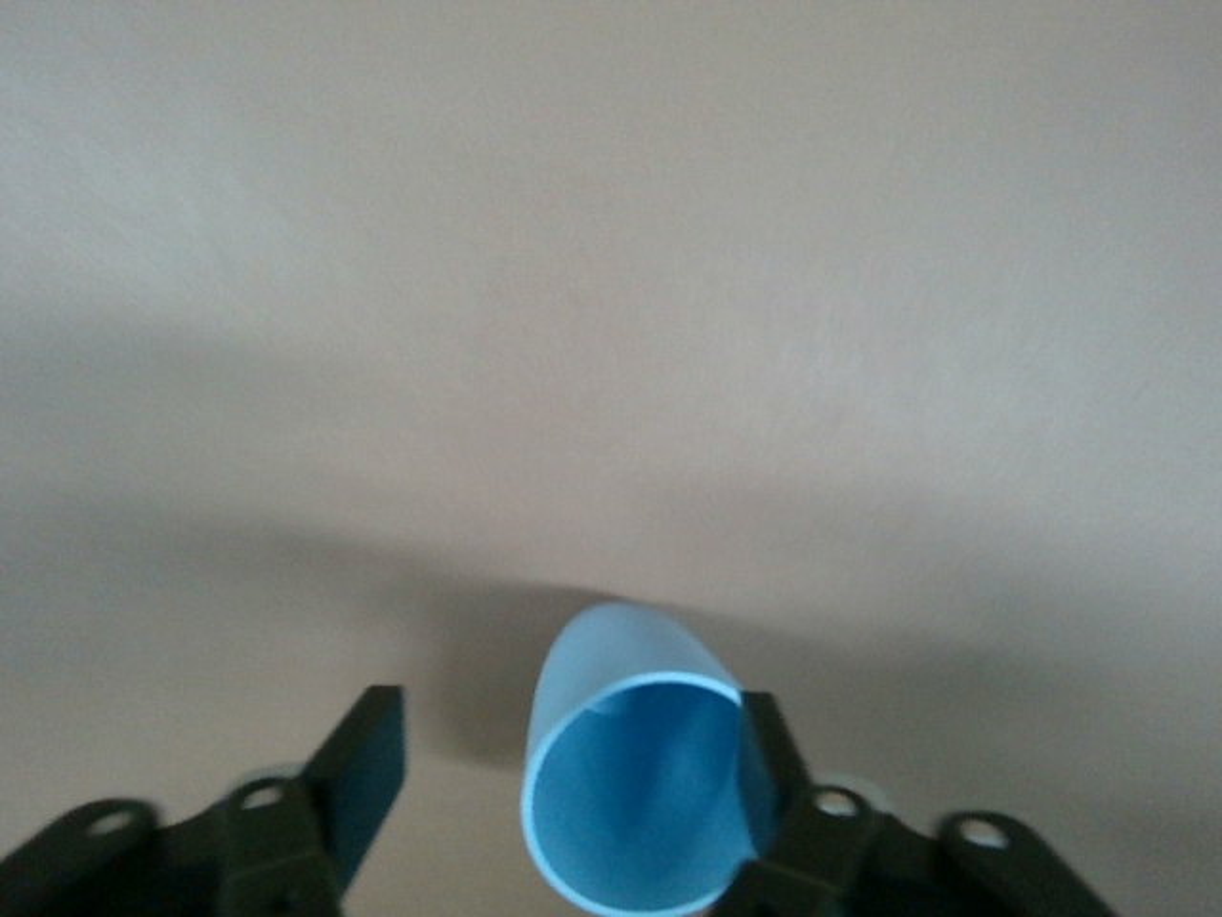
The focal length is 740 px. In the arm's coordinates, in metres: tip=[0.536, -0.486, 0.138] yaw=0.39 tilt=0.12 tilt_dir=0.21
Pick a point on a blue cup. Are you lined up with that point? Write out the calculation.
Blue cup: pixel (634, 826)
Where the gripper would land: (549, 581)
Error right in the picture: about 0.025 m
Error up in the picture: about -0.072 m
Picture right, in the arm's axes = (cos(yaw), sin(yaw)) = (cos(0.39), sin(0.39)) = (0.925, 0.380)
Picture up, in the arm's axes = (-sin(yaw), cos(yaw)) = (-0.380, 0.925)
Move = error right * picture right + error up * picture up = 0.025 * (0.925, 0.380) + (-0.072) * (-0.380, 0.925) = (0.050, -0.057) m
New position = tip + move = (0.536, -0.486) + (0.050, -0.057) = (0.586, -0.543) m
Distance to move = sqrt(0.050^2 + (-0.057)^2) = 0.076 m
Lined up (within 0.02 m)? 0.076 >= 0.02, so no
